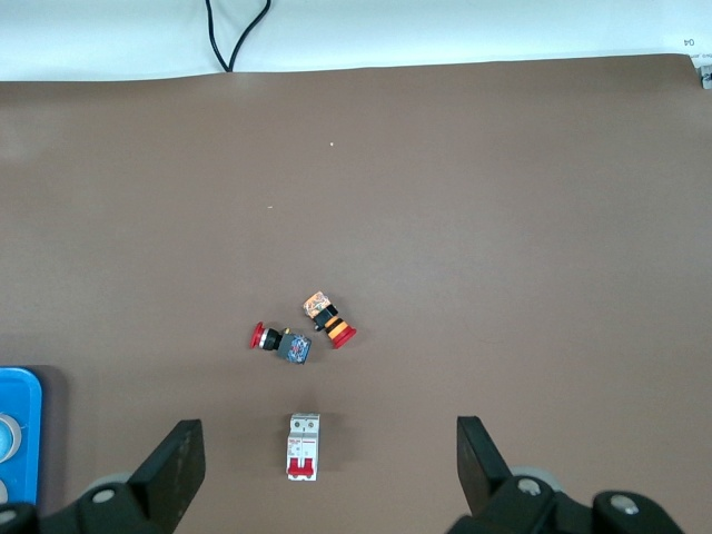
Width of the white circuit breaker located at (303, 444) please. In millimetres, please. Approx. 37 millimetres
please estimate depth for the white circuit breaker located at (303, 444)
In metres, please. Approx. 0.528 metres
